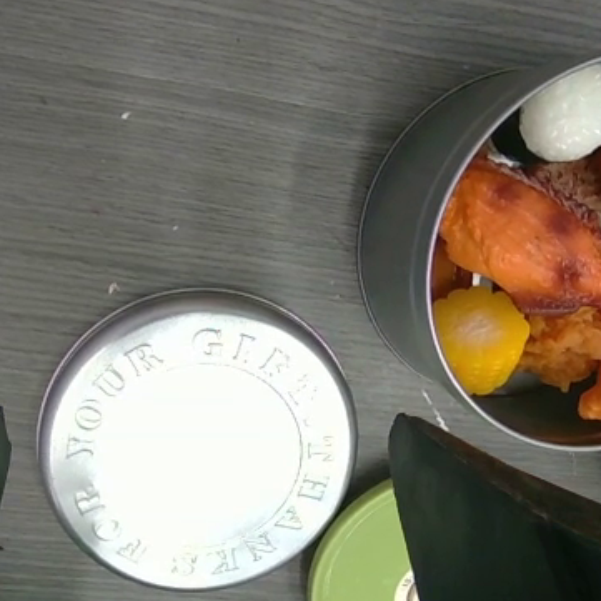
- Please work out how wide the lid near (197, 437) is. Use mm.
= 130
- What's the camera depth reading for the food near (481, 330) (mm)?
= 234
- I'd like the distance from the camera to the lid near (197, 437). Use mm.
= 264
